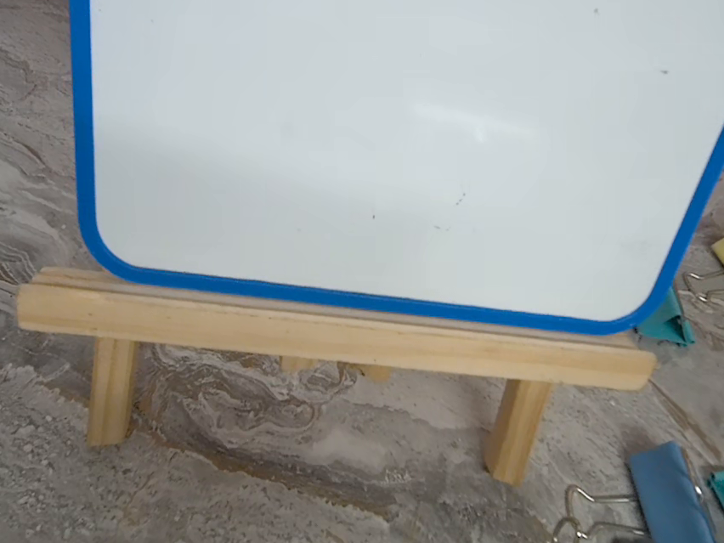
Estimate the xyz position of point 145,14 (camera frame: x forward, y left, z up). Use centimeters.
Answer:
(15.5, 6.1, 6.8)

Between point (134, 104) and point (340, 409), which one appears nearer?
point (134, 104)

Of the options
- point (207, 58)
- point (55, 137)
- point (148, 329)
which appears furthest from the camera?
point (55, 137)

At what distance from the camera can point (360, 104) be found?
0.174 meters

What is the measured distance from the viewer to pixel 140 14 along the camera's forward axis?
155 mm

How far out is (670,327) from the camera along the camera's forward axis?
34.1 cm

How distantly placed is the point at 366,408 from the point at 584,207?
13.2 cm

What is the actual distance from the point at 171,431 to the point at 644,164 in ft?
0.684

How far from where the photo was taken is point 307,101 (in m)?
0.171

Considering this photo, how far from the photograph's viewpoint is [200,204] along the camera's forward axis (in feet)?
0.596

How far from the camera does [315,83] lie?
6.65 inches

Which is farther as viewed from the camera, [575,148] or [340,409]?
[340,409]

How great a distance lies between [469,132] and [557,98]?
2.9cm

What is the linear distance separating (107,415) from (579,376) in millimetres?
179

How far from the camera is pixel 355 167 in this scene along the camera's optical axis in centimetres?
18.3

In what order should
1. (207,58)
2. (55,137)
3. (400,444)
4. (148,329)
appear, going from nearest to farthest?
(207,58) → (148,329) → (400,444) → (55,137)

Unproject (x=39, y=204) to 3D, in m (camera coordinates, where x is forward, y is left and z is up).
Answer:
(0.295, 0.172, 0.034)

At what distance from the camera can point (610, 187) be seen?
19.7 cm

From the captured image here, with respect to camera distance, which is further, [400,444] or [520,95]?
[400,444]

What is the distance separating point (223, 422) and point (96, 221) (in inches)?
4.30

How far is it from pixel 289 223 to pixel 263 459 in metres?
0.110

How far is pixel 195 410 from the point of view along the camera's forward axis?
0.253 meters

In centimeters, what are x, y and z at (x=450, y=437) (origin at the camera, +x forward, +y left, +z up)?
(27.5, -4.1, -7.2)
